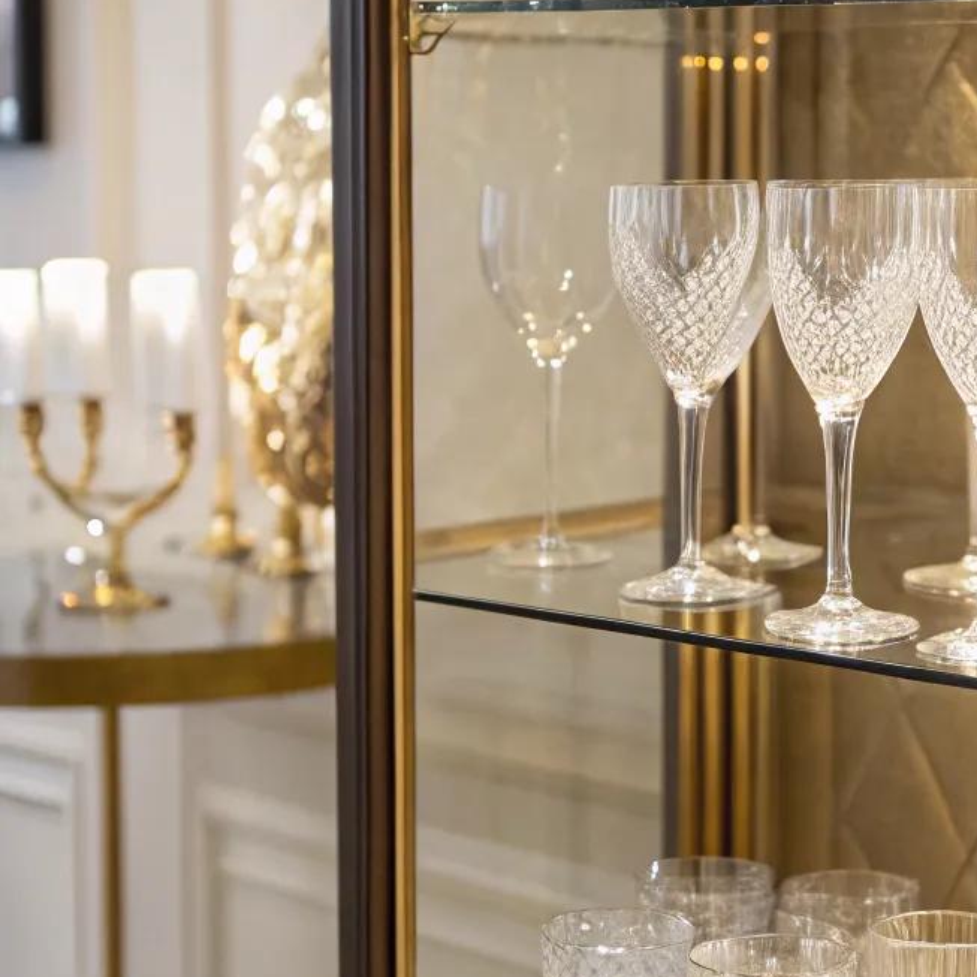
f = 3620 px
nearest to cam (the spot at pixel (475, 771)|the gold ornamental sculpture at (286, 311)) ... The spot at pixel (475, 771).
farther from camera (the spot at pixel (252, 952) vs the spot at pixel (539, 136)) ... The spot at pixel (252, 952).
measured depth of the spot at pixel (6, 959) ... 271 centimetres.
the spot at pixel (539, 136) / the gold ornamental sculpture at (286, 311) distance ... 55 centimetres.
range the spot at pixel (6, 959) to the spot at pixel (475, 771) ... 100 centimetres.
